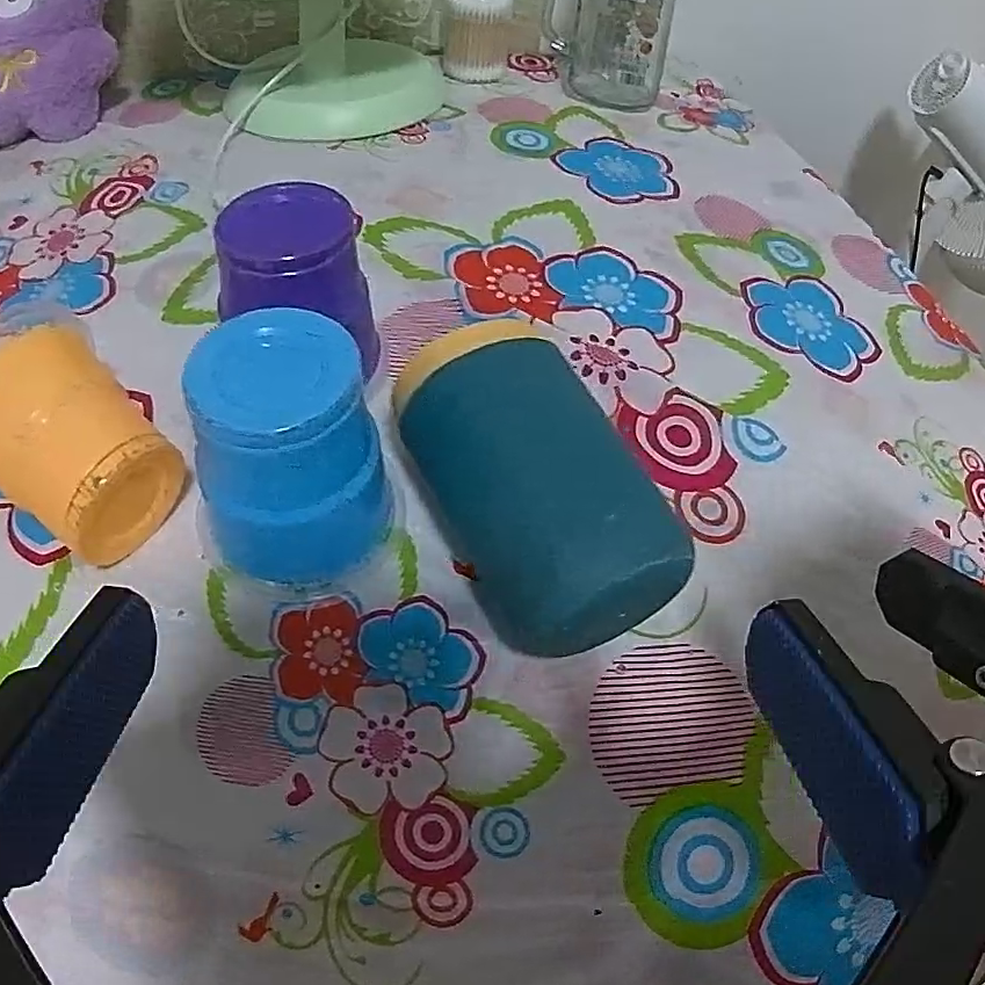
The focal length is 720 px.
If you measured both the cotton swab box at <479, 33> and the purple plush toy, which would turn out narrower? the cotton swab box
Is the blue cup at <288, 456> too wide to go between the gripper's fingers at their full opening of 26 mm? yes
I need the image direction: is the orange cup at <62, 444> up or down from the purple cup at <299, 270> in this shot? down
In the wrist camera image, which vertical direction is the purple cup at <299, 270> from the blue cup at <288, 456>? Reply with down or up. up
